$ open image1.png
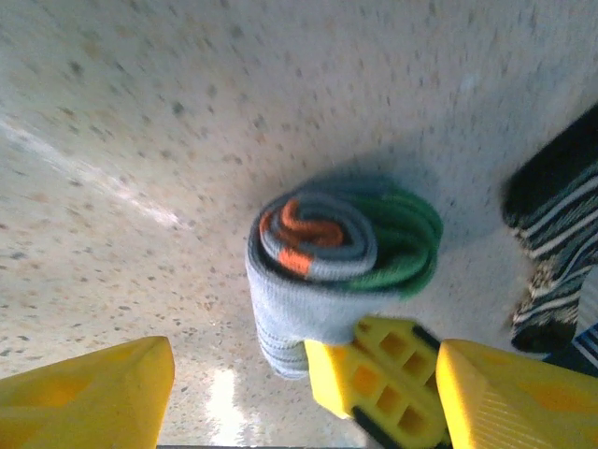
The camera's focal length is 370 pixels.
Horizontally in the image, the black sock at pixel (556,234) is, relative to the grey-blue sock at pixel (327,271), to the right.
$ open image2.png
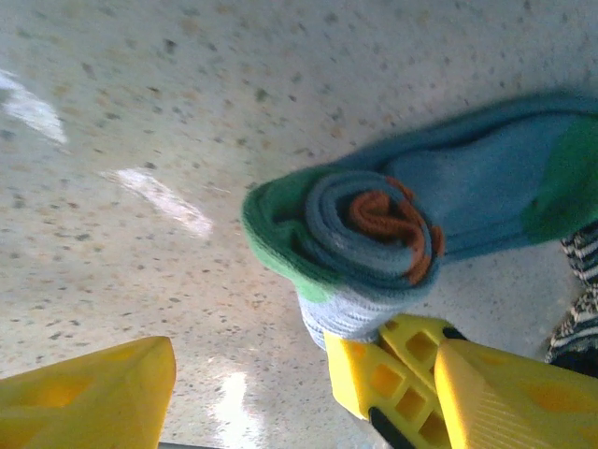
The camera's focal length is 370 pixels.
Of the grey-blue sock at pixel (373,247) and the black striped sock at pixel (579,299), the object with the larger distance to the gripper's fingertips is the black striped sock.
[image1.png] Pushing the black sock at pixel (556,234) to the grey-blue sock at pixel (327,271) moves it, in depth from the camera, closer
